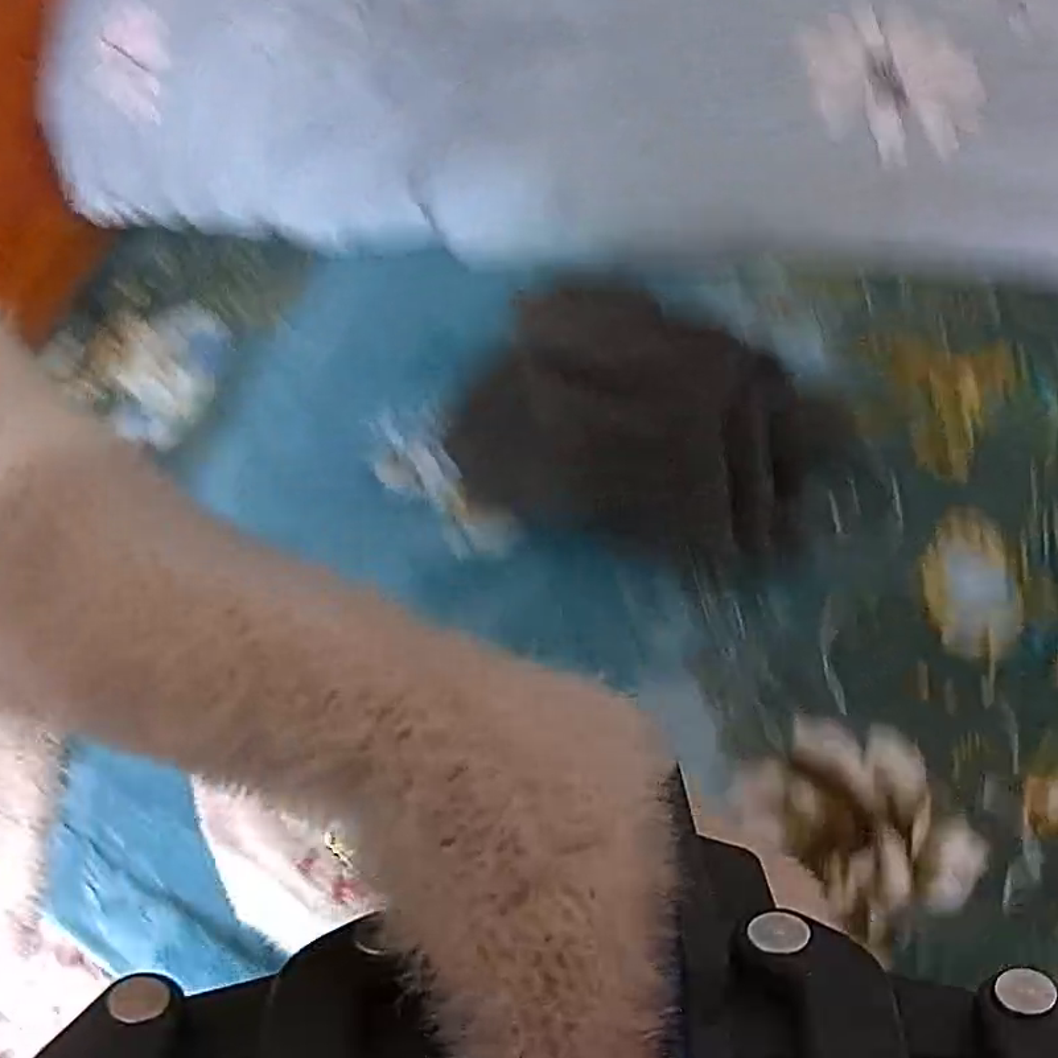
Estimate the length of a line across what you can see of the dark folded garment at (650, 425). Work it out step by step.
Physical span ≈ 15.7 cm
Opposite edges: (596, 537), (703, 318)
Apparent span = √((703 − 596)² + (537 − 318)²) = 244 px
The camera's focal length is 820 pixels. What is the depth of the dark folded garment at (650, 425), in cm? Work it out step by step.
Depth = focal length × physical span ÷ apparent span = 820 × 15.7 ÷ 244 = 52.8 cm
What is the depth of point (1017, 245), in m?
0.576
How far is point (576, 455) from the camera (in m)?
0.518
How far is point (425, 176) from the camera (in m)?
0.729
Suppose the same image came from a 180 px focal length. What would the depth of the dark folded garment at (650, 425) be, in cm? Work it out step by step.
Depth = focal length × physical span ÷ apparent span = 180 × 15.7 ÷ 244 = 11.6 cm
